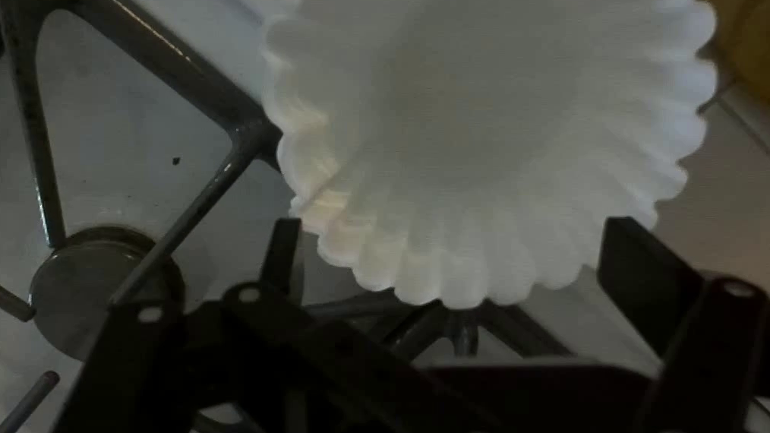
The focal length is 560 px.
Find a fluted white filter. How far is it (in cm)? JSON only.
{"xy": [490, 82], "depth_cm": 23.2}
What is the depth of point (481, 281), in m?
0.209
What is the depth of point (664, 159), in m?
0.191
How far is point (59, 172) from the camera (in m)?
0.274
